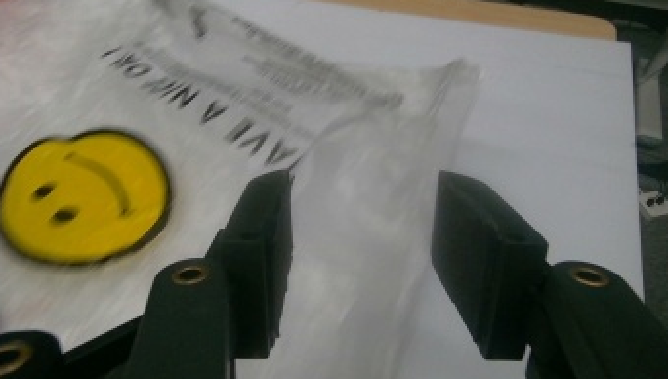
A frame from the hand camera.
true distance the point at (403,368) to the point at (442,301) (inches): 1.3
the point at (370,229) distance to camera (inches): 8.1
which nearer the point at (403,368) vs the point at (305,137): point at (403,368)
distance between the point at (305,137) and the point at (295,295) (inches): 4.0
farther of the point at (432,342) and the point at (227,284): point at (432,342)
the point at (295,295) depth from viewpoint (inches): 7.4
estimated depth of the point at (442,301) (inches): 7.1
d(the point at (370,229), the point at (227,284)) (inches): 5.5
